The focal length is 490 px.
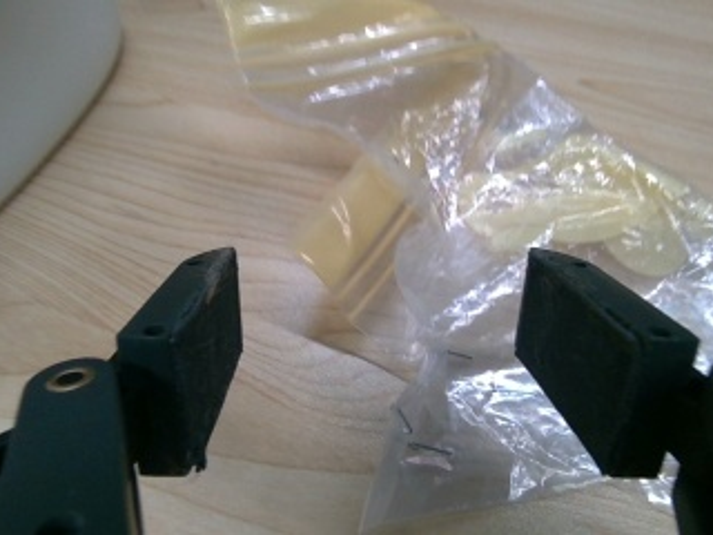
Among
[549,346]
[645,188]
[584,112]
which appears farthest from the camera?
[584,112]

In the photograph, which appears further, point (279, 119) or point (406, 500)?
point (279, 119)

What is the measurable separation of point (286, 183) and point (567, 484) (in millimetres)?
125

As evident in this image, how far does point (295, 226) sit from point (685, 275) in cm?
12.0

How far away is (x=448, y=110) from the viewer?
6.33 inches

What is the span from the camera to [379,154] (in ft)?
0.506

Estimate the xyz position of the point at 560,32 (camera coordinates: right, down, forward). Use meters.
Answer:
(0.088, -0.101, 0.210)

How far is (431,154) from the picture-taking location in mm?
156

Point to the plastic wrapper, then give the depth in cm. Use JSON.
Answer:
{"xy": [538, 224], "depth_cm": 14.8}

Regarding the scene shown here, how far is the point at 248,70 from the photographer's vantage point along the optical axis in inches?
7.75

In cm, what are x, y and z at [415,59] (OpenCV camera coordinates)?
(2.0, -7.0, 16.2)

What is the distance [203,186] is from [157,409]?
0.118 meters

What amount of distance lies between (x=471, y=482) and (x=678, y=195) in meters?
0.110

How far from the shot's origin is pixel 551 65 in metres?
0.200

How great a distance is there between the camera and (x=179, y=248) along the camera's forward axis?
0.161 m

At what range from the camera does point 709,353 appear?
13.6cm

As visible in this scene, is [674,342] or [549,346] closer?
[674,342]

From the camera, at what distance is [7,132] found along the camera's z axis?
0.160m
